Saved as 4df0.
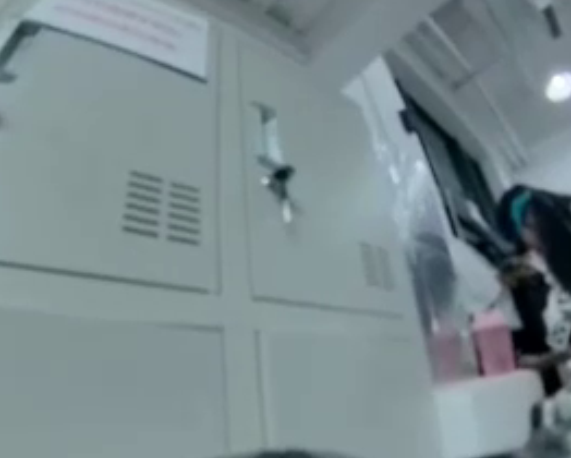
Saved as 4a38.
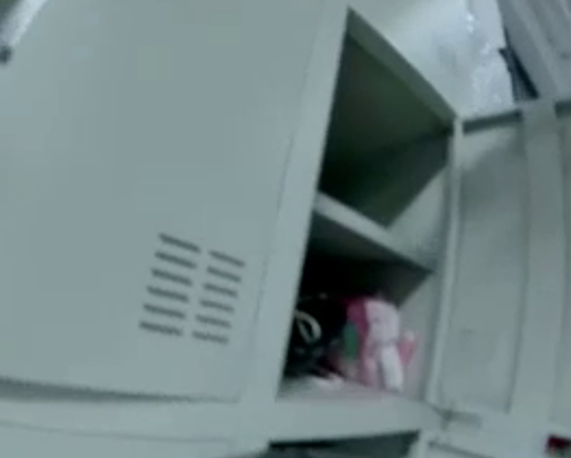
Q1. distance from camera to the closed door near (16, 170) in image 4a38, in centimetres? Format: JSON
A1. {"answer_cm": 15.9}

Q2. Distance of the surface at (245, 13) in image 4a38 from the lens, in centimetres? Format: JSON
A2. {"answer_cm": 26.3}

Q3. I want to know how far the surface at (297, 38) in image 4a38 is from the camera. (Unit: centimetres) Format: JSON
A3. {"answer_cm": 29.2}

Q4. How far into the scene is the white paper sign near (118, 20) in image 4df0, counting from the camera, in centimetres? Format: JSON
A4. {"answer_cm": 34.5}

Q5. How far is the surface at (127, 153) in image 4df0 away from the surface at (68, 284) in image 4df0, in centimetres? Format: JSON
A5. {"answer_cm": 12.9}

